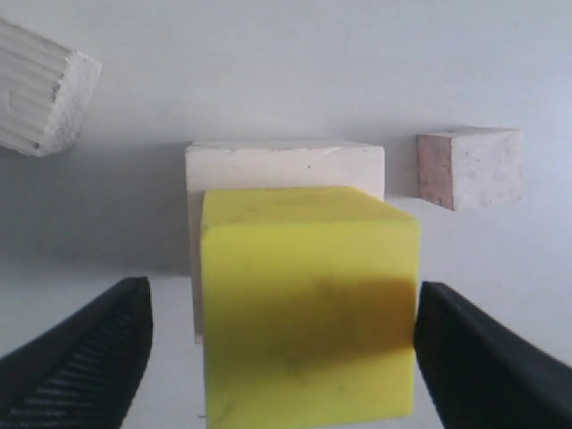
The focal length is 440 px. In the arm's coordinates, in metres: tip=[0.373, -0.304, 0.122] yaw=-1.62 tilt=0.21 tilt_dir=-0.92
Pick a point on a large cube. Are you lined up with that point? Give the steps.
Large cube: at (310, 267)
Where the gripper would land: (290, 311)
Error right in the picture ≈ 0.005 m
Error up in the picture ≈ 0.013 m
Picture right, in the arm's axes = (cos(yaw), sin(yaw)) = (cos(-1.62), sin(-1.62)) = (-0.049, -0.999)
Picture up, in the arm's axes = (-sin(yaw), cos(yaw)) = (0.999, -0.049)
Move = error right × picture right + error up × picture up = 0.005 × (-0.049, -0.999) + 0.013 × (0.999, -0.049) = (0.013, -0.006) m
Target = tip + move = (0.373, -0.304) + (0.013, -0.006) = (0.386, -0.310) m
Distance to move = √(0.013² + (-0.006)²) = 0.014 m
Lined up (within 0.02 m)? 0.014 < 0.02, so yes
